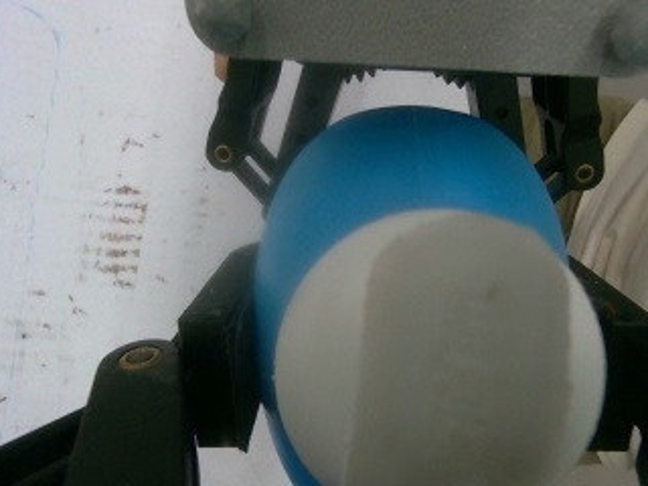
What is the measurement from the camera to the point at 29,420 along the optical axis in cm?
32.3

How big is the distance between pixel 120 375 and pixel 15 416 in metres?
0.33

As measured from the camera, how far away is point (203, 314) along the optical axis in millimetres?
72

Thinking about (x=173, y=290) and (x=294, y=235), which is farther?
(x=173, y=290)

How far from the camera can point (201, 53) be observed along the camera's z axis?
322 mm

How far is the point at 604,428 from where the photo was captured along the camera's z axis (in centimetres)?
7.2

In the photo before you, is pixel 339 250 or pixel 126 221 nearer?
pixel 339 250

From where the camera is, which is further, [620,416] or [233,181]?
[233,181]

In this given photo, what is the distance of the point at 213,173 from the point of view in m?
0.32

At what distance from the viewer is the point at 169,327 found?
321mm

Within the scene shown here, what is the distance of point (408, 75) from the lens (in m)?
0.32

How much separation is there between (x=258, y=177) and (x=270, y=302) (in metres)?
0.07

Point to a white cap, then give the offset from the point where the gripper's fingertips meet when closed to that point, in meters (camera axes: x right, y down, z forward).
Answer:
[440,345], offset (-0.003, 0.005, -0.060)

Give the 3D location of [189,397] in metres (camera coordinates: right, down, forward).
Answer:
(-0.020, 0.023, 0.068)

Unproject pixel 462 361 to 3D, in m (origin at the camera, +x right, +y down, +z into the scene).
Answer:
(0.017, 0.014, 0.052)

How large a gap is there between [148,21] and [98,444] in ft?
1.11

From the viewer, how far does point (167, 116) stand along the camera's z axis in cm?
32.2

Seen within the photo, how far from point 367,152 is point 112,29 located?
13.07 inches
